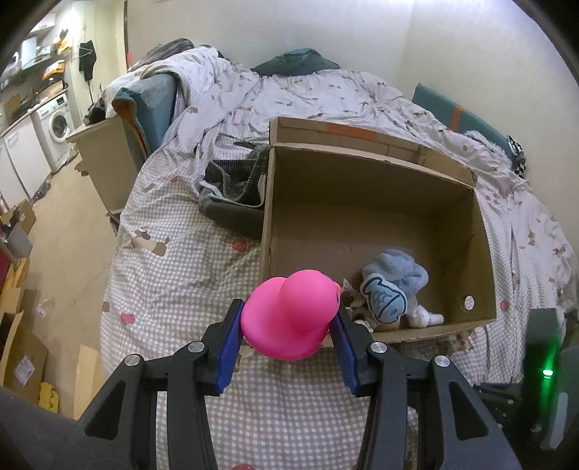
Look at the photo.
### Of pixel (192, 348) and pixel (291, 149), which one is farther from the camera?
Pixel (291, 149).

### From where this photo was taken, how far away is pixel (424, 199) (centimetres)?
About 27.1cm.

### how far apart pixel (192, 348) and pixel (424, 199)
Answer in centimetres.
About 32.3cm.

